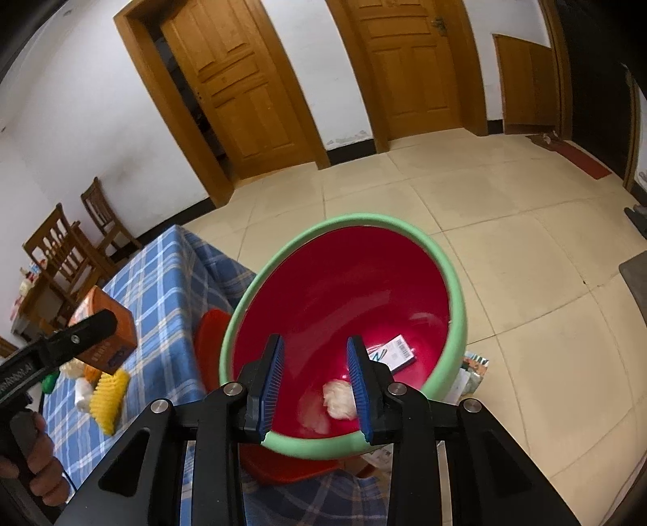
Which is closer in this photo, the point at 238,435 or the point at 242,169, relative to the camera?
the point at 238,435

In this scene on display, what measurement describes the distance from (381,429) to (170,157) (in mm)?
2095

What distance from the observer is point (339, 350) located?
41.0 cm

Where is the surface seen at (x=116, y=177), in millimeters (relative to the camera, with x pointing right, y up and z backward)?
(-1763, 873, -1519)

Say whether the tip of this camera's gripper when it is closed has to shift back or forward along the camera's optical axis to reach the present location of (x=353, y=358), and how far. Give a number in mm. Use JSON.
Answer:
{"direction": "back", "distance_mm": 25}

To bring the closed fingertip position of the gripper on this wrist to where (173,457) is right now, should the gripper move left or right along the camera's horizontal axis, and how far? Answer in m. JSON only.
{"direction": "left", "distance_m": 0.044}

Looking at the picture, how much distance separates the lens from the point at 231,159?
1.98 metres

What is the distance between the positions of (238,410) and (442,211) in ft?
3.85

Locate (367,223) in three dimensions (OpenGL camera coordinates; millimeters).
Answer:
(53, 58, -264)

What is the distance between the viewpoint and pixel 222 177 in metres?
1.88

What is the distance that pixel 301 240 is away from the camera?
30.2 centimetres

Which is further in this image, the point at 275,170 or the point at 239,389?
the point at 275,170

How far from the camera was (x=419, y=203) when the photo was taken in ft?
3.63

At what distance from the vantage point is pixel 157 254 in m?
0.39

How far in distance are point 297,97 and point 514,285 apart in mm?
1588

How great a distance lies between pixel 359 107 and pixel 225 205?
1259 mm

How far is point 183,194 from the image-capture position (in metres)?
1.79

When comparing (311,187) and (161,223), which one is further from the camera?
(161,223)

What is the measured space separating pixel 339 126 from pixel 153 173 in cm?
150.0

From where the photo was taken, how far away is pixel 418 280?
27.6 cm

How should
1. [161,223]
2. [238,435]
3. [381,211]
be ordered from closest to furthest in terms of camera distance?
[238,435] < [381,211] < [161,223]

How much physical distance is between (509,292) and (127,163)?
2566 millimetres

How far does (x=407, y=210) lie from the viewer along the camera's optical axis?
3.616ft

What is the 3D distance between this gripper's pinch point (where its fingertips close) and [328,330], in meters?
0.27

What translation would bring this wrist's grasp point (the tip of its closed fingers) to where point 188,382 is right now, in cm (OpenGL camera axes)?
(-11.2, -5.4, -5.1)

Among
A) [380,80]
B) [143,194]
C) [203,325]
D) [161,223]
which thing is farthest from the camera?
[161,223]

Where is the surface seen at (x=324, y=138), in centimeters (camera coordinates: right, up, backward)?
(4.6, 95.1, -154.0)
